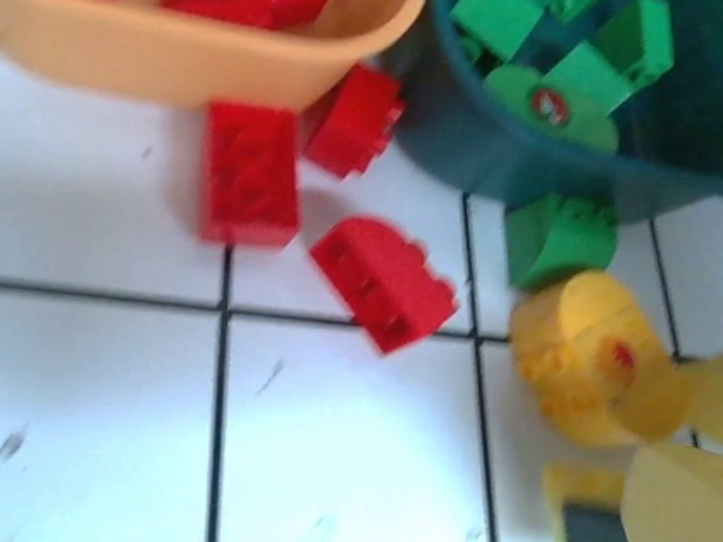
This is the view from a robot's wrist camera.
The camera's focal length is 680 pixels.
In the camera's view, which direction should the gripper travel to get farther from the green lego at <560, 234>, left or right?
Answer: left
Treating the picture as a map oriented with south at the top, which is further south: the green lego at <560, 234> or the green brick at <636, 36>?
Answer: the green brick
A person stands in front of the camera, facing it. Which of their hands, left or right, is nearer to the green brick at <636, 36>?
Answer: left
